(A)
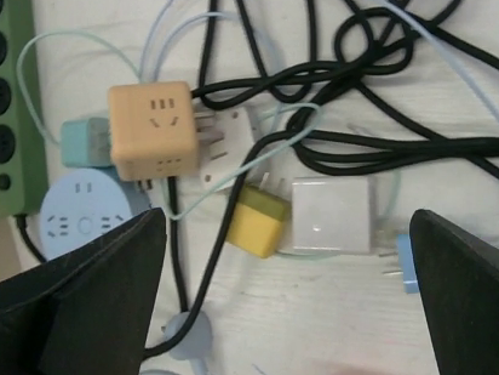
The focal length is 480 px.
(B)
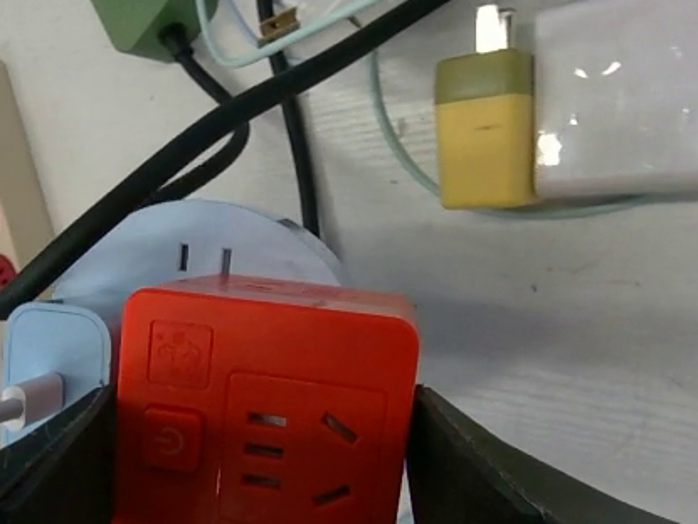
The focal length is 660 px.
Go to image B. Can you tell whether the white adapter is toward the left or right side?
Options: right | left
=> right
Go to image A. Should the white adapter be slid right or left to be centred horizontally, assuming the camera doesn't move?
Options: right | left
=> left
